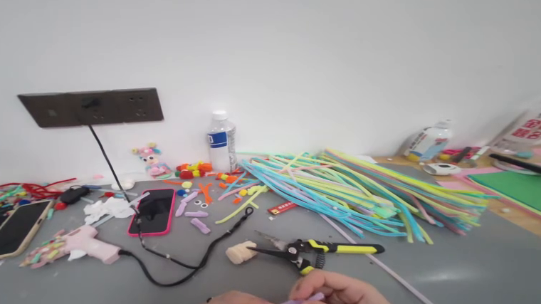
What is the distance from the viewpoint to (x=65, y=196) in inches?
15.34

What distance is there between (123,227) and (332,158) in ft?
1.65

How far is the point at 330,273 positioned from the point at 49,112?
0.57 m

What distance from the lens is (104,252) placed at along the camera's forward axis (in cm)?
27.0

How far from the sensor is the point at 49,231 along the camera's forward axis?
1.010 ft

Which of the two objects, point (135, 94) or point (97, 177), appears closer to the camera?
point (135, 94)

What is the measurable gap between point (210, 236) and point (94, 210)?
9.66 inches

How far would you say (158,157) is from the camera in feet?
1.63

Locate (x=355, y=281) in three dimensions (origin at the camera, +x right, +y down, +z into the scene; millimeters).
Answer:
(78, 162, 214)

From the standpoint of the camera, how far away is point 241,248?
1.024ft

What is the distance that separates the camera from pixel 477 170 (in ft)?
2.21

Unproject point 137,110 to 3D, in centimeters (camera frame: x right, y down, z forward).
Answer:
(-26.7, -11.4, 41.8)

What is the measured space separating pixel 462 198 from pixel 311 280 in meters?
0.33

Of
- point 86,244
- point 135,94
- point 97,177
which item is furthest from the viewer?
point 97,177

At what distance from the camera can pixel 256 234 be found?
0.35 meters

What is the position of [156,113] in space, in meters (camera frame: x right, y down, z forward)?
(-0.237, -0.108, 0.437)

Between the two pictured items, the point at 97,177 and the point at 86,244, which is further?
the point at 97,177

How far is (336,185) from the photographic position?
465 millimetres

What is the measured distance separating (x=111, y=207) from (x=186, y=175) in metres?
0.19

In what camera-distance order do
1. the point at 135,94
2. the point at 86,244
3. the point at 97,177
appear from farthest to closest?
1. the point at 97,177
2. the point at 135,94
3. the point at 86,244

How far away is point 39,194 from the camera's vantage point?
1.322 feet

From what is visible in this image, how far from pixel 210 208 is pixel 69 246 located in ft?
0.82
